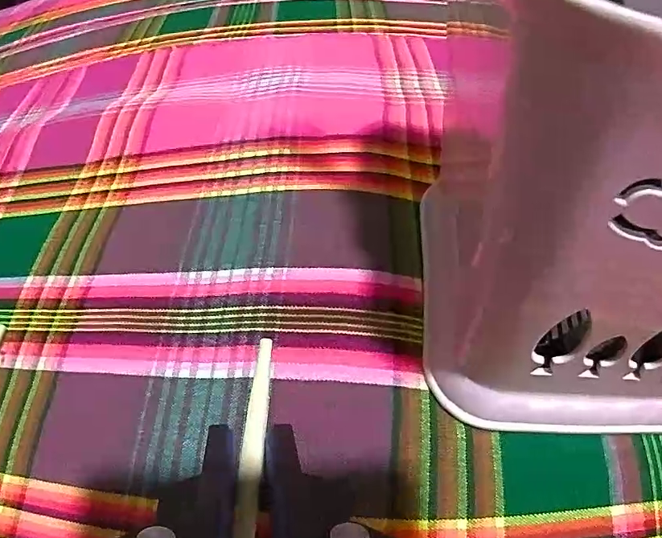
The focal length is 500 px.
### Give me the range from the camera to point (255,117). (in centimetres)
21.5

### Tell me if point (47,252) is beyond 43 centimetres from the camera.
no

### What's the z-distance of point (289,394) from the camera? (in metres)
0.133

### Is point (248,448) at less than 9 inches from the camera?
yes

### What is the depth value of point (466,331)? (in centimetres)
12.0

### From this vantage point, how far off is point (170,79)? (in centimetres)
24.6

